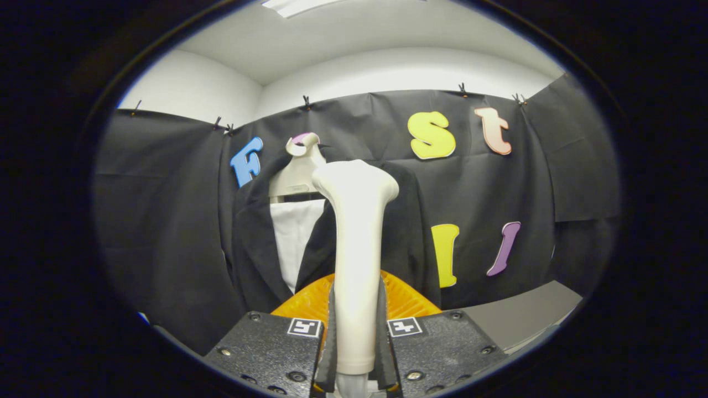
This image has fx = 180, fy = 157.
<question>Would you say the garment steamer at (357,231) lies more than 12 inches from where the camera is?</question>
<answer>no</answer>
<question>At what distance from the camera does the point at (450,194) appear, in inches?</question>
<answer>approx. 24 inches</answer>
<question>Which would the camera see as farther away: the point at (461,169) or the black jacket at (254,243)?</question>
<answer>the point at (461,169)</answer>
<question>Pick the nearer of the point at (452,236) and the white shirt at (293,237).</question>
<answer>the white shirt at (293,237)</answer>
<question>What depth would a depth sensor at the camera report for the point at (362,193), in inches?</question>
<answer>approx. 5 inches</answer>
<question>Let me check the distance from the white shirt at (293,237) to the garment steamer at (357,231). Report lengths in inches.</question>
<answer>approx. 8 inches</answer>
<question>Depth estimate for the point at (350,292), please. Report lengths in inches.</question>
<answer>approx. 4 inches</answer>
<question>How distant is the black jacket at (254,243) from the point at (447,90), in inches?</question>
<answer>approx. 40 inches</answer>
